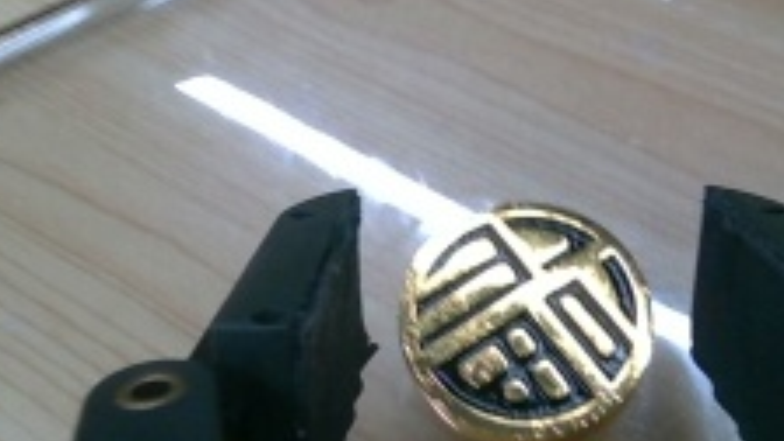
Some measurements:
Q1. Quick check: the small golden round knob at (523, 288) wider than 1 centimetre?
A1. Yep.

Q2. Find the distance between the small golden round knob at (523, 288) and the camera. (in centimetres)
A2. 10.2

